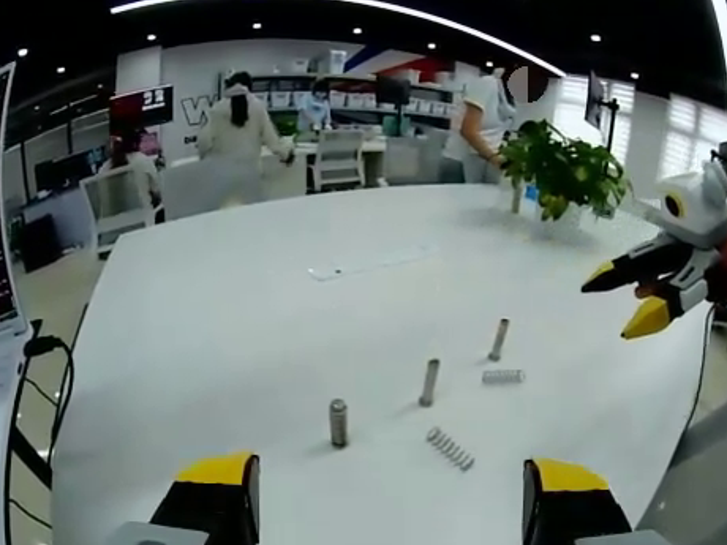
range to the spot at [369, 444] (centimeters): 28
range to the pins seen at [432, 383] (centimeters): 31
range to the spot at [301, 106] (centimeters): 413
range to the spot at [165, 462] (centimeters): 25
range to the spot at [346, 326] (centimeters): 46
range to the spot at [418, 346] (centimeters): 42
